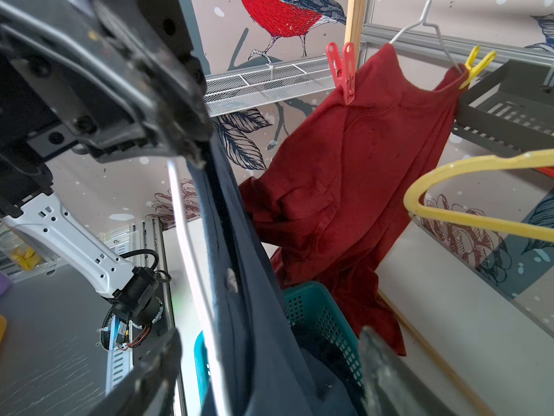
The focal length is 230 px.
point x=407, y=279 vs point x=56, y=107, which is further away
point x=407, y=279
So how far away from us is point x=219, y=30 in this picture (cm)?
55.3 cm
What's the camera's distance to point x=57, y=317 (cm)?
54.6 cm
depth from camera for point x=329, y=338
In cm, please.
45.8 cm
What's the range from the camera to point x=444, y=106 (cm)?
37.9 cm
